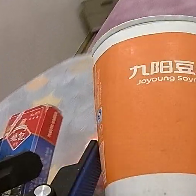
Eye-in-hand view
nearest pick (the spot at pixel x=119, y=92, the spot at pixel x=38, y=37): The spot at pixel x=119, y=92
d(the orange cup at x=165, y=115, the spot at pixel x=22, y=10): 1.600m
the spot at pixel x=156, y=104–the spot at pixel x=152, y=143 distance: 0.016m
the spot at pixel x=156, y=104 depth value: 0.092m
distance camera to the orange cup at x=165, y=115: 0.090m
